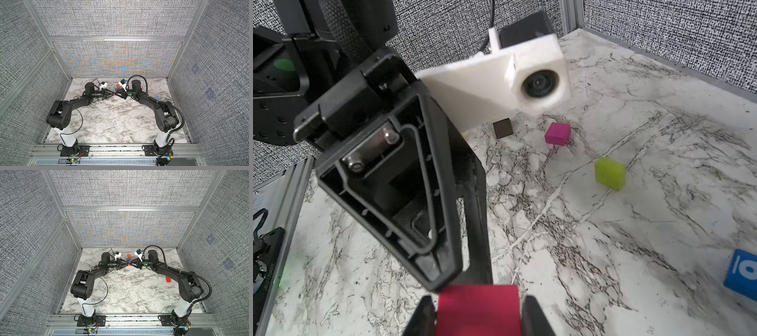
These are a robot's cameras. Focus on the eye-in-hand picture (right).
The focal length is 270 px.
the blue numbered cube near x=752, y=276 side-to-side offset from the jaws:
22.3 cm to the right
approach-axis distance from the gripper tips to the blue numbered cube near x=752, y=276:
9.1 cm
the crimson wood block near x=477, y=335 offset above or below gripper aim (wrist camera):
0.3 cm down
